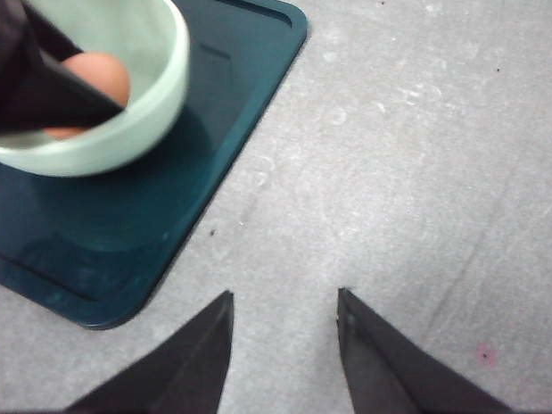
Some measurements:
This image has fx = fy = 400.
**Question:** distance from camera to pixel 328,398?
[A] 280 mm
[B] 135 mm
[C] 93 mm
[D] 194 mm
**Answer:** [D]

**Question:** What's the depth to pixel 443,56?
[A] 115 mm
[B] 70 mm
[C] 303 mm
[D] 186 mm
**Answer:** [C]

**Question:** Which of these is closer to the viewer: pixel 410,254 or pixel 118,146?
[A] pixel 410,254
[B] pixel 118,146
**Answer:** [B]

